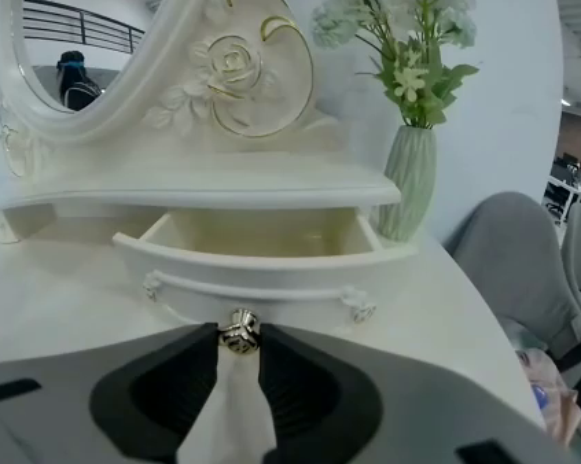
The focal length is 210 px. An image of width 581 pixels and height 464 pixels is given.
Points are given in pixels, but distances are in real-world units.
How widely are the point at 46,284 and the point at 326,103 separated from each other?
393mm

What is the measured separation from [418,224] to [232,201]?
0.698 feet

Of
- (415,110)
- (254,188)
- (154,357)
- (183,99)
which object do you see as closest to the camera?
(154,357)

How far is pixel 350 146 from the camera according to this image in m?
0.24

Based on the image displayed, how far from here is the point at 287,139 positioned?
226 millimetres

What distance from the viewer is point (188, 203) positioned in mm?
124

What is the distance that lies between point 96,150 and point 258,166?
0.905 feet

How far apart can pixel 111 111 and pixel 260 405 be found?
349 millimetres

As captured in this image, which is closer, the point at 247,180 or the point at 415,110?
the point at 247,180

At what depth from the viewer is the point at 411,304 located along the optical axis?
0.18 m

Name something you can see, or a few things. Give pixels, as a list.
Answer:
- small drawer (254, 264)

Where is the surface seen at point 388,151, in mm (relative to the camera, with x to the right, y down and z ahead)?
(117, -91, 234)

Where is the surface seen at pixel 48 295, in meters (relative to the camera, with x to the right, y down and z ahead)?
(-0.254, 0.078, 0.125)

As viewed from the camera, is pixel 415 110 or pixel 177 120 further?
pixel 177 120

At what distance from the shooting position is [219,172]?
6.37 inches

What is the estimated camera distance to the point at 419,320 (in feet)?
0.54

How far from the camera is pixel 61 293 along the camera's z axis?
134mm

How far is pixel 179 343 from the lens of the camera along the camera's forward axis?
0.239 ft
